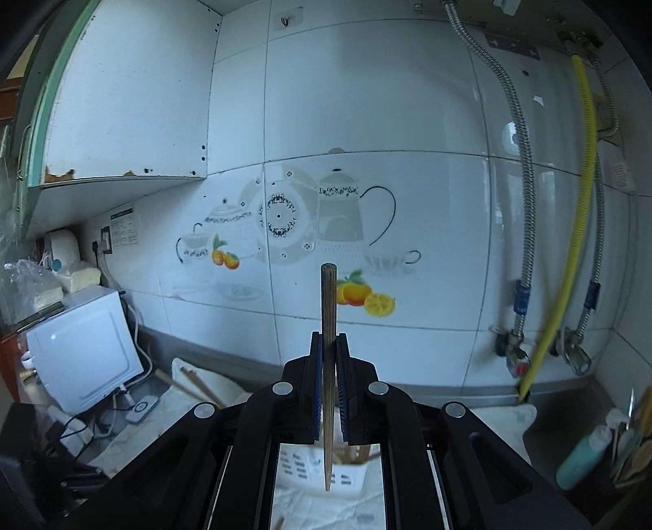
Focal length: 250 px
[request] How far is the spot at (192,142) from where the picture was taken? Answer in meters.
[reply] 0.345 meters
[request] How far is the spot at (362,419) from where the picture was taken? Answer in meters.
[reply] 0.069 meters
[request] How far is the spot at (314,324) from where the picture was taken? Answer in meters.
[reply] 0.406 meters
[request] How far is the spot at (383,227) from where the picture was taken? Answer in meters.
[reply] 0.331 meters
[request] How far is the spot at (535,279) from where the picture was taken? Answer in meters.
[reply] 0.272 meters
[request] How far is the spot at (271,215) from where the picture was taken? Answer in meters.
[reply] 0.377 meters
